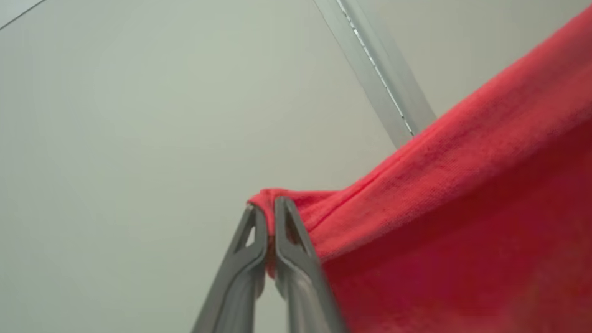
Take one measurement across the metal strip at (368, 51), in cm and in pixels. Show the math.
Real size ≈ 7.4 cm
Opposite edges: (349, 62), (391, 39)
Apparent size = √((391 - 349)² + (62 - 39)²) = 48 px
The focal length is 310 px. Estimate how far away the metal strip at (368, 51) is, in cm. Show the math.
Depth = focal length × real size / apparent size = 310 × 7.4 / 48 = 47.8 cm
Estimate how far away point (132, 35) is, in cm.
48.9
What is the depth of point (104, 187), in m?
0.486
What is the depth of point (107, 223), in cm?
48.5
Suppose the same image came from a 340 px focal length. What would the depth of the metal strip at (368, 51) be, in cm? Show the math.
Depth = focal length × real size / apparent size = 340 × 7.4 / 48 = 52.4 cm
